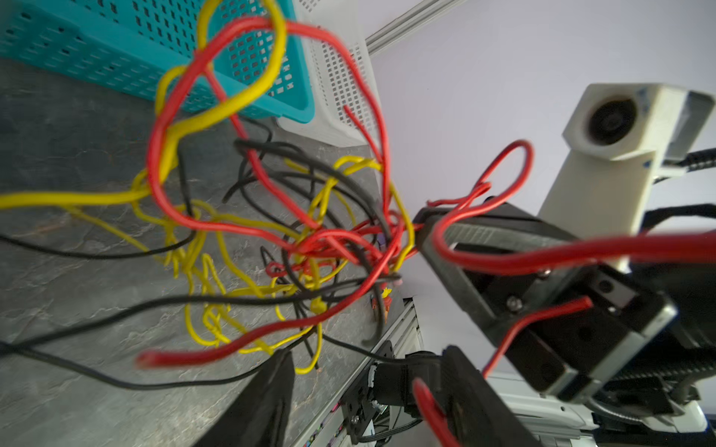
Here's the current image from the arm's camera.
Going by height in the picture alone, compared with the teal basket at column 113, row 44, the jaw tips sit lower.
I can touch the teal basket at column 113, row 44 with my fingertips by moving 134 mm to the left, 107 mm up and 103 mm forward.
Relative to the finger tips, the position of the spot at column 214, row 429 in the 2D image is lower.
